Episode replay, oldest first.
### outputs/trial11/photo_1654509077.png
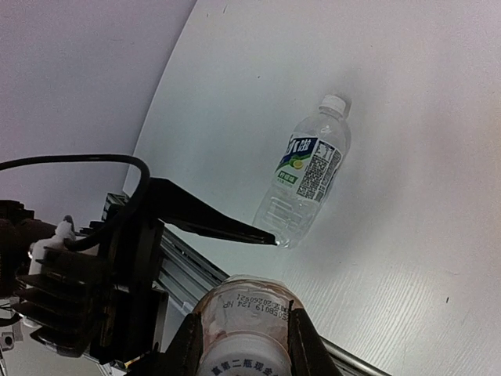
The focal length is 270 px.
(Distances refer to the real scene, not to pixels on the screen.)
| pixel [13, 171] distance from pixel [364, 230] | 0.70 m |
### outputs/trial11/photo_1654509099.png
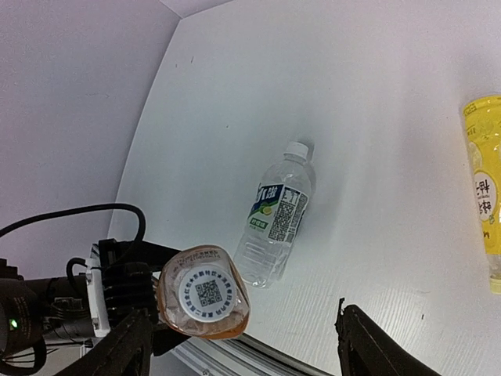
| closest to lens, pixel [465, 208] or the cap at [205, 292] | the cap at [205, 292] |
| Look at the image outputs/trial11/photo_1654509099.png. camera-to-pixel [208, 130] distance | 0.52 m |
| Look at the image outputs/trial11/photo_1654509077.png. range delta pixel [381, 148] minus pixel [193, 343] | 0.23 m |
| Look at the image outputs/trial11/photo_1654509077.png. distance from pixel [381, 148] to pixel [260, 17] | 0.37 m |
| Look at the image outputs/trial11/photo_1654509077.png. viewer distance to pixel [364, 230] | 0.31 m |
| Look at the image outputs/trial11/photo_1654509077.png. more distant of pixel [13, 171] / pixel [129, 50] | pixel [129, 50] |
